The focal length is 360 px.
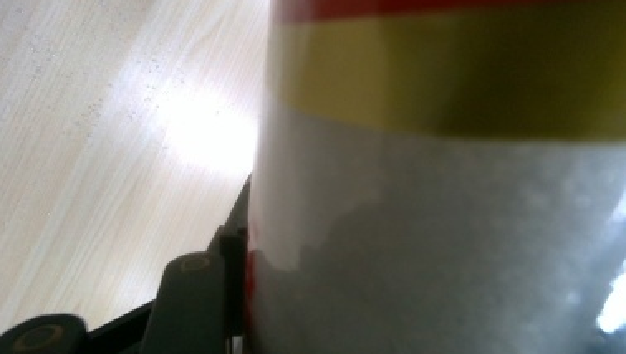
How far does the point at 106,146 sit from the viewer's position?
0.22 meters

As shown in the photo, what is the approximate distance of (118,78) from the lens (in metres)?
0.21

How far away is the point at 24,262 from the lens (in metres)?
0.19

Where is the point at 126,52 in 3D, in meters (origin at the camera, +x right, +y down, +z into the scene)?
(-0.108, -0.073, 0.208)

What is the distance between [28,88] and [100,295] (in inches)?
7.03

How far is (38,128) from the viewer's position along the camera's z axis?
0.562 feet

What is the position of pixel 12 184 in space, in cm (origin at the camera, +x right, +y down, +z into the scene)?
(-14.3, 0.4, 16.9)

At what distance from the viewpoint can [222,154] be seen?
0.37 metres

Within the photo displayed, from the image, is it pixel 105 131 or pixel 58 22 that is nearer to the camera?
pixel 58 22

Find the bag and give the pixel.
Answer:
[457,197]

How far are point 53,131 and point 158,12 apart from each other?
95 millimetres

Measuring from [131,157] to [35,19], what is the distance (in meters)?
0.11

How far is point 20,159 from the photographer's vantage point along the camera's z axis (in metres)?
0.17

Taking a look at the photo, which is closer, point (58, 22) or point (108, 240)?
point (58, 22)

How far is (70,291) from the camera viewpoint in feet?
0.79

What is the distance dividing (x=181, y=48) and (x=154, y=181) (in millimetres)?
105

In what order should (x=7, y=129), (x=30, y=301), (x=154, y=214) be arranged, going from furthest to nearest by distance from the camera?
(x=154, y=214) → (x=30, y=301) → (x=7, y=129)

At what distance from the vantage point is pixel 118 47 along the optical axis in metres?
0.20
